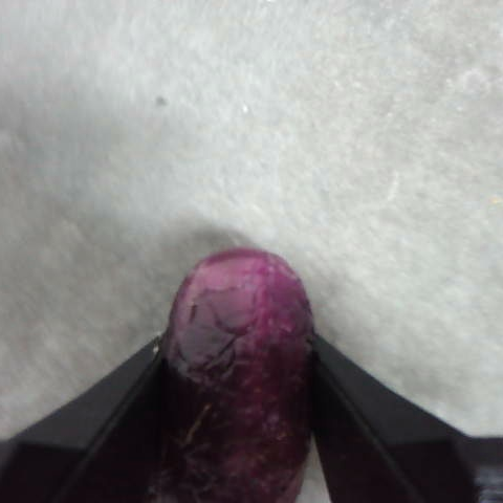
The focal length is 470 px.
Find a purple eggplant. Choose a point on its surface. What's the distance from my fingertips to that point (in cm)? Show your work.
Where the fingertips would meet: at (240, 366), depth ≈ 12.3 cm
Purple eggplant: at (239, 334), depth ≈ 10.7 cm
Ahead = object depth − fingertip depth = 10.7 − 12.3 = -1.6 cm
Right of the fingertips ≈ 0.0 cm
Down from the fingertips ≈ -1.1 cm
Total distance = √(ahead² + right² + down²) = √((-1.6)² + 0.0² + (-1.1)²) = 1.9 cm
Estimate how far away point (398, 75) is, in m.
0.157
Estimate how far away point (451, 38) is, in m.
0.157
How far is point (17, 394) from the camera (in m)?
0.152
